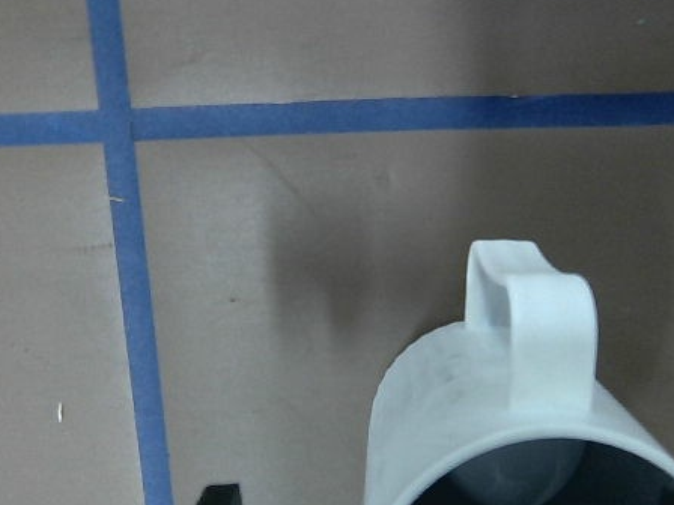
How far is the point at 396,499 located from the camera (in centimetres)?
14.2

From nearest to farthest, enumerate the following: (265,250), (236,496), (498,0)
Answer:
(236,496) → (498,0) → (265,250)

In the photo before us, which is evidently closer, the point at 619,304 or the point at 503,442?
the point at 503,442

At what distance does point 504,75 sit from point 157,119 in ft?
0.354

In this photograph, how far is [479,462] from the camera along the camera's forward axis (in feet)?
0.768

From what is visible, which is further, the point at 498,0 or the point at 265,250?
the point at 265,250

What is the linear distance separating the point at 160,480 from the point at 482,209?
0.480 ft

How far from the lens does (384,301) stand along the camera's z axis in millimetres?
232

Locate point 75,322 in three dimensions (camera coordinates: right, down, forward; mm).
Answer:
(-86, 23, 239)

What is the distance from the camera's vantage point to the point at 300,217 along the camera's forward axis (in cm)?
22.7

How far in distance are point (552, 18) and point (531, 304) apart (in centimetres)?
10.6

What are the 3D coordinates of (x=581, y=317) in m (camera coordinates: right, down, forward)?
(0.051, 0.014, 0.144)

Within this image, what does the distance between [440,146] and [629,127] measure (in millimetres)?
59

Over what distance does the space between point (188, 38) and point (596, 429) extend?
16.0 centimetres

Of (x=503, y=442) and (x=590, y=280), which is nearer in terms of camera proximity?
(x=503, y=442)

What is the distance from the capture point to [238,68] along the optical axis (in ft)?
0.717

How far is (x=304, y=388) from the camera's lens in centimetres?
24.0

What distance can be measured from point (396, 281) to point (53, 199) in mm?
112

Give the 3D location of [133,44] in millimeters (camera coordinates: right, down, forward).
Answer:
(-61, -63, 219)

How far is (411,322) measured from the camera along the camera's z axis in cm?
23.3

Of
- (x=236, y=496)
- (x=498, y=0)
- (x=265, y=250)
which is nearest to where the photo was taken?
(x=236, y=496)

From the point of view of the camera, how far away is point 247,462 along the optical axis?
9.72 inches

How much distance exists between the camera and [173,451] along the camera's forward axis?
0.248 metres
